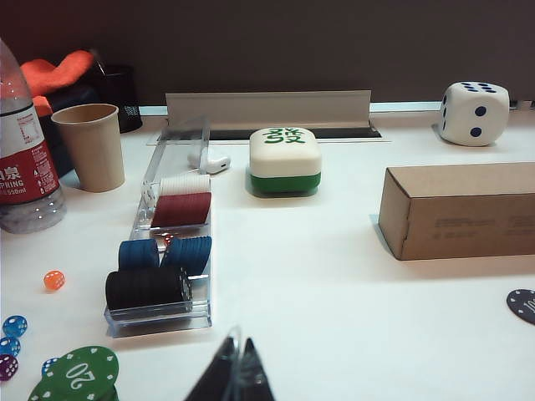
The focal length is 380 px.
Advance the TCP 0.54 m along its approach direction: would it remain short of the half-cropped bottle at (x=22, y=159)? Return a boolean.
False
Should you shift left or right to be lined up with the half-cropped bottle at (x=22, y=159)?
Left
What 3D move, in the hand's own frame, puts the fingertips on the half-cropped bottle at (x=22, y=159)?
Left: 0.235 m, down: 0.063 m, forward: 0.273 m
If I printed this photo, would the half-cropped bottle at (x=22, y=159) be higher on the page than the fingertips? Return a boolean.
True
